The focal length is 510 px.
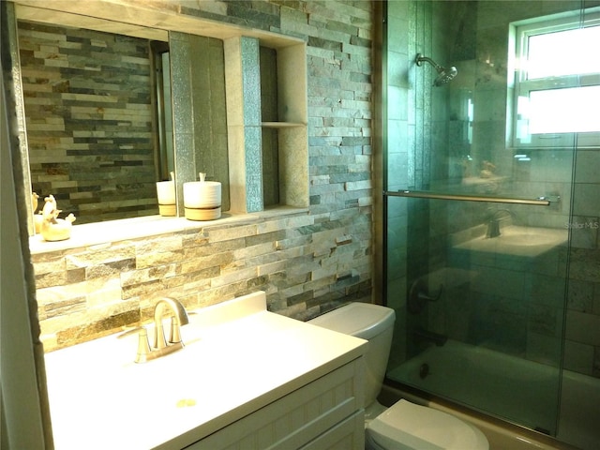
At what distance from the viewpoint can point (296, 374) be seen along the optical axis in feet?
4.51

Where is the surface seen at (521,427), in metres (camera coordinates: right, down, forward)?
(1.00, 0.91, 2.29)

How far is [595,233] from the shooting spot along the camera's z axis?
2.29 metres

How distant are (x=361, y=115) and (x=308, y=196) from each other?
21.6 inches

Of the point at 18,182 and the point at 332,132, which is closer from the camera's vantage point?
the point at 18,182

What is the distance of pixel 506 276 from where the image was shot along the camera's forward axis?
2537 mm

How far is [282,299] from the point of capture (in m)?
2.11

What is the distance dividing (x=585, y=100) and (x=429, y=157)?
0.75 meters

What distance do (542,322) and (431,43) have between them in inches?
58.4

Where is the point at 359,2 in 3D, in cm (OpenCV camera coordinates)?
(28, -104, 237)

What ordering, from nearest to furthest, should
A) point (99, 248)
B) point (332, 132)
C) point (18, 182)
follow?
1. point (18, 182)
2. point (99, 248)
3. point (332, 132)

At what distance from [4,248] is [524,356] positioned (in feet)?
8.06

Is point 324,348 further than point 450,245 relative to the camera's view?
No

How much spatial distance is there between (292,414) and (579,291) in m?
1.68

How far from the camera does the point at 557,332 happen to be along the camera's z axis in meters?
2.37

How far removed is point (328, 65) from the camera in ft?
7.25

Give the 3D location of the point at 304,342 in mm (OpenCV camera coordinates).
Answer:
(13, 371, 1605)

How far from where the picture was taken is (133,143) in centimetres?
169

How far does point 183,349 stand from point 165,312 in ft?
0.56

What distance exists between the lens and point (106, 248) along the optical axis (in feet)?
5.01

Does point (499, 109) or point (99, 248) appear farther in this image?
point (499, 109)

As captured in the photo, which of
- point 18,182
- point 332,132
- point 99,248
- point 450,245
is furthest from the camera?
point 450,245

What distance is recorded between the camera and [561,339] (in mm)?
2359
